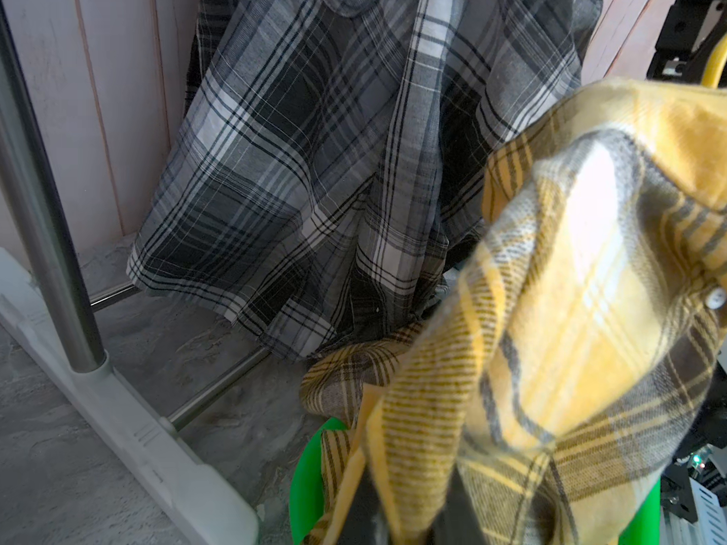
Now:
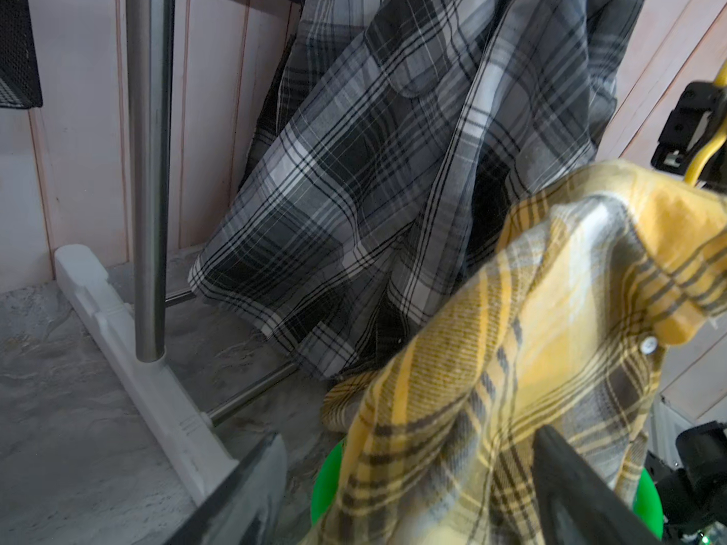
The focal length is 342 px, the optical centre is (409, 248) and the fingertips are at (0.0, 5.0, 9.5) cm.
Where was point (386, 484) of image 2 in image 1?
out of view
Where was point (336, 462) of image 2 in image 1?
[315, 455]
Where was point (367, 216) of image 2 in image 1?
[320, 175]
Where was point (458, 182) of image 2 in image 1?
[418, 119]
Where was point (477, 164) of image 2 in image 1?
[441, 94]
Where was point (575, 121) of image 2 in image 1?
[556, 20]
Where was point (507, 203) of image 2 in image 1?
[480, 141]
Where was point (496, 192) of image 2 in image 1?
[466, 129]
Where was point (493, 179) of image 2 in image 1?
[463, 113]
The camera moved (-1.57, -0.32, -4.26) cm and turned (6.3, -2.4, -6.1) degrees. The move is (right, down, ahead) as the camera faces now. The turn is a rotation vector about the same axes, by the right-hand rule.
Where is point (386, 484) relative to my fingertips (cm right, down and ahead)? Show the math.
In image 1: out of view, so can't triangulate
Estimated depth ≈ 10.4 cm
Right of the camera ≈ -0.7 cm
Down from the camera ≈ 6.7 cm
From the fingertips = (right, down, depth) - fingertips = (-0.7, 6.7, 10.4) - (0.0, 5.0, 9.5) = (-0.7, 1.7, 0.9) cm
Between the fingers? no
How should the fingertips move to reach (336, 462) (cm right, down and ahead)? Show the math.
In image 1: (315, 455)
Lens distortion: small
Without the rotation = (315, 455) rotated by (-6.3, 2.4, 6.1) degrees = (299, 496)
Shift in x = 299 - 336 = -37 px
Pixels from centre = 299 - 409 = -110 px
Depth = (focal length · move right - pixels from centre · move ahead) / shift = (342 · (-1.57) - (-110) · (-4.26)) / (-37) = (-536.94 - 468.6) / (-37) = -1005.54 / (-37) = 27.2 cm
Right of the camera ≈ -5.8 cm
Down from the camera ≈ 15.9 cm
From the fingertips = (right, down, depth) - fingertips = (-5.8, 15.9, 27.2) - (0.0, 5.0, 9.5) = (-5.8, 10.9, 17.7) cm
Between the fingers? no
